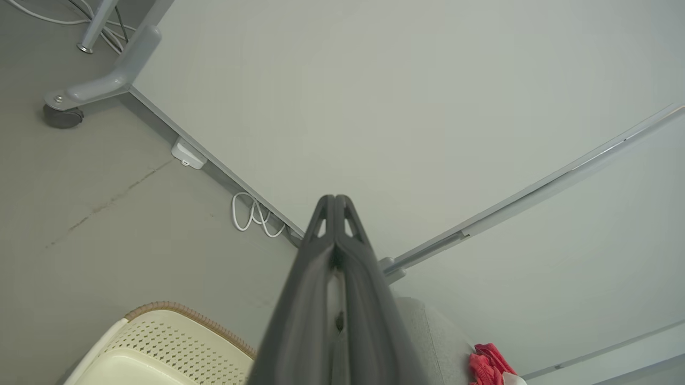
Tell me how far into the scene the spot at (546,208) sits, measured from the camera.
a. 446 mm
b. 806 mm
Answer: b.
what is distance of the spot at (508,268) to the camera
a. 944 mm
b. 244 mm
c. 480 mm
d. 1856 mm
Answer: a.
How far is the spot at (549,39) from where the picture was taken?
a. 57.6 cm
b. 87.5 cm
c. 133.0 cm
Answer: a.
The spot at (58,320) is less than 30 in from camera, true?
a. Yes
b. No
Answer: a.
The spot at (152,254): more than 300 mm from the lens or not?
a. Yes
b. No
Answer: a.
